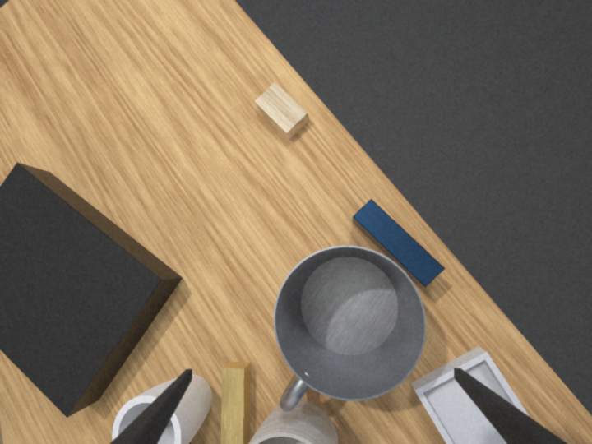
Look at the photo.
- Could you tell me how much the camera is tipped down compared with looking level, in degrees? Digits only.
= 78
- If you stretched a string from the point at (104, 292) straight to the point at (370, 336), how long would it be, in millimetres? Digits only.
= 215
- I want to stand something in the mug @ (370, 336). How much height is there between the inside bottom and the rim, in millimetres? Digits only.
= 73
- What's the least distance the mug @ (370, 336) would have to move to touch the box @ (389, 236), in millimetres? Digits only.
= 7
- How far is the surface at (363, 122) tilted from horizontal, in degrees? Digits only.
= 0
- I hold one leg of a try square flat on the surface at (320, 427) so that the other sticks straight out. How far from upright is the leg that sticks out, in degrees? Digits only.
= 87
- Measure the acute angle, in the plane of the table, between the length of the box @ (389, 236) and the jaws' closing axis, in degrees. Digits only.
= 46
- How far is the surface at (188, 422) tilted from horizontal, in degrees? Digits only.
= 88
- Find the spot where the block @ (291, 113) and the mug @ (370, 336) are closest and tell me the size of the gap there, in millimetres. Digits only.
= 109
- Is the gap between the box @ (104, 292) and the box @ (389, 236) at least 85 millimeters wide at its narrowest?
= Yes
